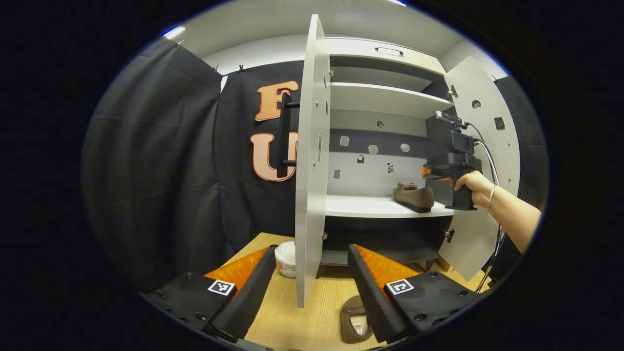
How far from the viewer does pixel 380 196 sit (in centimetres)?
69.9

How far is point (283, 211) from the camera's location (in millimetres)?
903

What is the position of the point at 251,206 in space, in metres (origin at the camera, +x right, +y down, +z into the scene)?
(-0.383, 0.198, 0.917)

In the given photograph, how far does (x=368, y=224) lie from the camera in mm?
698

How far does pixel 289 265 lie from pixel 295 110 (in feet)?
2.963

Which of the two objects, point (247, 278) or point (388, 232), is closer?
point (247, 278)

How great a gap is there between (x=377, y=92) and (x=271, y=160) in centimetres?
68.2

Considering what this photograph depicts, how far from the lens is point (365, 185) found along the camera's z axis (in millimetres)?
723

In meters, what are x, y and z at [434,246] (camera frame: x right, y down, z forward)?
(0.528, 0.332, 0.456)

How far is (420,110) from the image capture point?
0.547m

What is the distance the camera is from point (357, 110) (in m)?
0.698

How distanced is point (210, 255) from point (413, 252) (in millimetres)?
1137

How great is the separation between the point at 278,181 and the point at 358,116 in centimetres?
59.5

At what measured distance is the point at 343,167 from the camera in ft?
2.397

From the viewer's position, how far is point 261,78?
849mm

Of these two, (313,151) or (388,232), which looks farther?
(388,232)

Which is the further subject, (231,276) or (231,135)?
(231,135)
